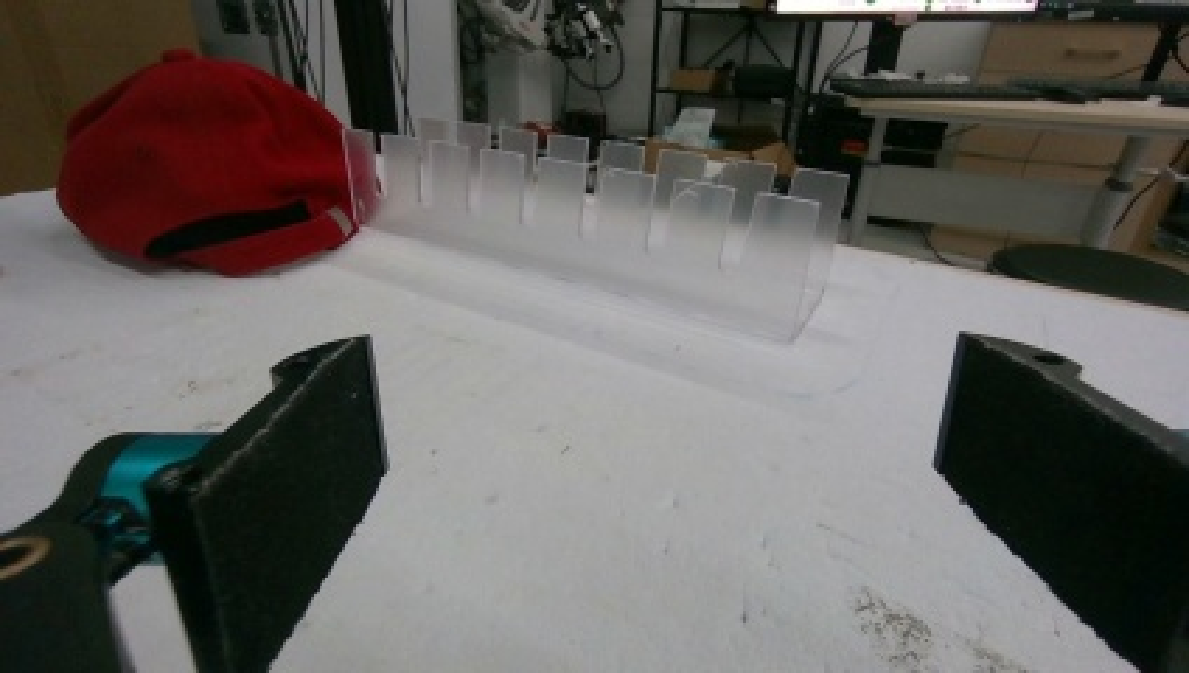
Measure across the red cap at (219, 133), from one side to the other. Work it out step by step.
Real span ≈ 11.7 cm
Opposite edges: (196, 265), (233, 61)
Span in pixels = √((233 - 196)² + (265 - 61)²) = 207 px
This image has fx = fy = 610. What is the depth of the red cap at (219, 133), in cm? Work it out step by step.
Distance = focal length × real span / span in pixels = 610 × 11.7 / 207 = 34.5 cm
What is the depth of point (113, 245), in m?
0.332
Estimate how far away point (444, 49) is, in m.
2.374
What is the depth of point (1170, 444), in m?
0.063
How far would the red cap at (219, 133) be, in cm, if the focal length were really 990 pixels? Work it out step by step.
Distance = focal length × real span / span in pixels = 990 × 11.7 / 207 = 56.0 cm
